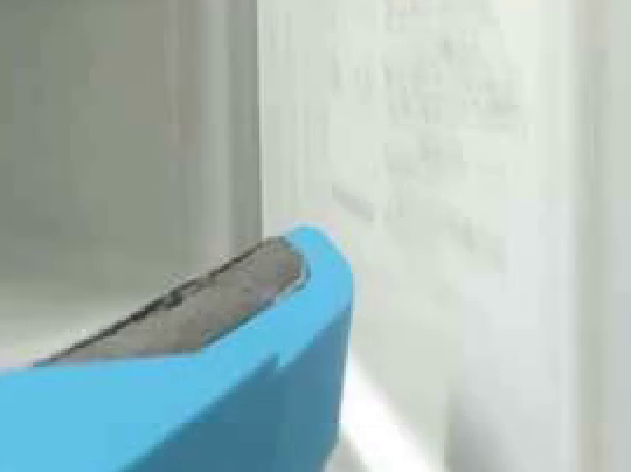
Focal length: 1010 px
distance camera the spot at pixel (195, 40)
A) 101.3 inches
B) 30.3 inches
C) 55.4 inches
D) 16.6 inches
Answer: D
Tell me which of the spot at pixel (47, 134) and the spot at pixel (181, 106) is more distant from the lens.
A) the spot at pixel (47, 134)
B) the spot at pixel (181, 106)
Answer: A
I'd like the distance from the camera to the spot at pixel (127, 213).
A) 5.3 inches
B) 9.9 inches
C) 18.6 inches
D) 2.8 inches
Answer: C
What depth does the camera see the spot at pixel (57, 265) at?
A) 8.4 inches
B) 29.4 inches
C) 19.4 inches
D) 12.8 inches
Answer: C
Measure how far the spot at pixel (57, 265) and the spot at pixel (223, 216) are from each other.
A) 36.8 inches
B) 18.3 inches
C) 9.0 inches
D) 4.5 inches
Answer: D
